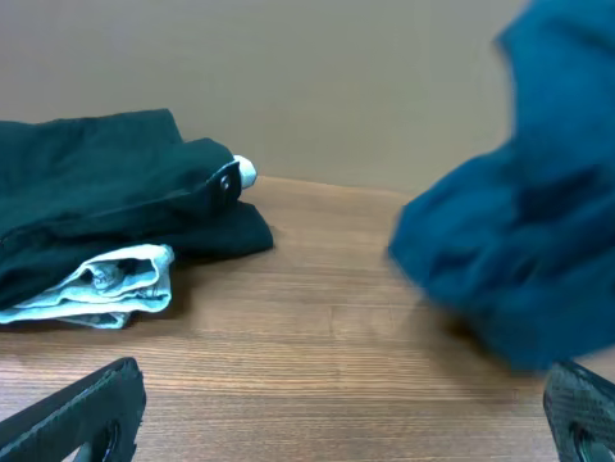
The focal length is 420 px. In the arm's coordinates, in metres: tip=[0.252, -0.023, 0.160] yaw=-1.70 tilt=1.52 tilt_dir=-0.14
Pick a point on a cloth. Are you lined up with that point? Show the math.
Cloth: pixel (67, 190)
Where the gripper would land, going straight down: below the picture
Offset right in the picture ≈ -0.205 m
Offset up in the picture ≈ 0.232 m
Picture right, in the arm's axes = (cos(yaw), sin(yaw)) = (cos(-1.70), sin(-1.70)) = (-0.129, -0.992)
Picture up, in the arm's axes = (-sin(yaw), cos(yaw)) = (0.992, -0.129)
Move = offset right × picture right + offset up × picture up = -0.205 × (-0.129, -0.992) + 0.232 × (0.992, -0.129) = (0.257, 0.173) m
Goal = tip + move = (0.252, -0.023) + (0.257, 0.173) = (0.509, 0.150) m
Distance to move = √(0.257² + 0.173²) = 0.310 m
Lined up (within 0.02 m)? 0.310 ≥ 0.02, so no
